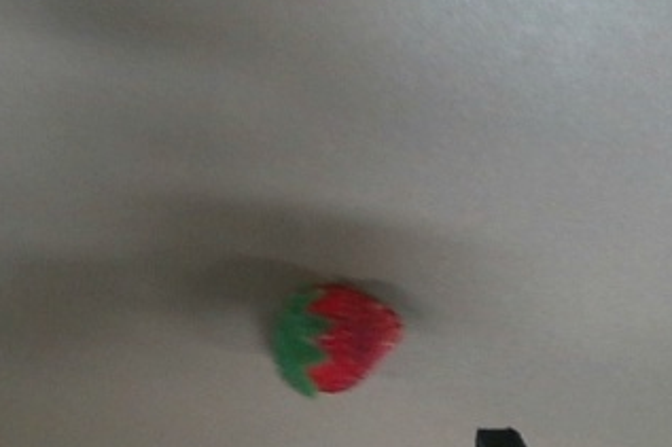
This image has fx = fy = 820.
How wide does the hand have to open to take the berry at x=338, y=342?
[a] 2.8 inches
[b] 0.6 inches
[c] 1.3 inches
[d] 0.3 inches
[c]
